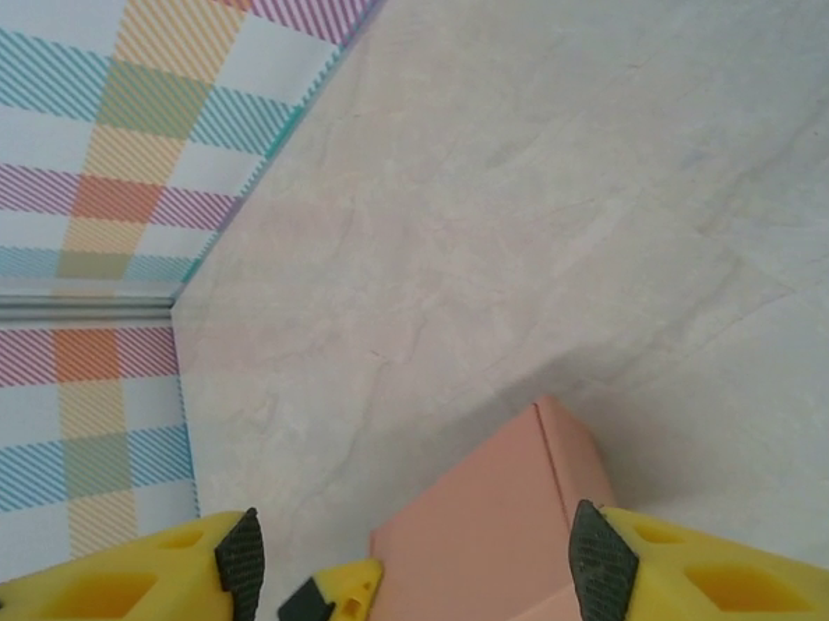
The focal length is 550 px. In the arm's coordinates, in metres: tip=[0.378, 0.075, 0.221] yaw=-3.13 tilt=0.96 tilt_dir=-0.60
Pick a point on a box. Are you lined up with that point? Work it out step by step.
Box: pixel (484, 554)
Going straight down, the gripper lands at: (798, 421)
Gap right in the picture ≈ -0.103 m
Gap up in the picture ≈ -0.063 m
Picture right, in the arm's axes = (cos(yaw), sin(yaw)) = (cos(-3.13), sin(-3.13)) = (-1.000, -0.012)
Picture up, in the arm's axes = (-sin(yaw), cos(yaw)) = (0.012, -1.000)
Move = gap right × picture right + gap up × picture up = -0.103 × (-1.000, -0.012) + (-0.063) × (0.012, -1.000) = (0.102, 0.064) m
Goal = tip + move = (0.378, 0.075) + (0.102, 0.064) = (0.480, 0.139) m
Length of the move = √(0.102² + 0.064²) = 0.120 m
Lined up (within 0.02 m)? 0.120 ≥ 0.02, so no
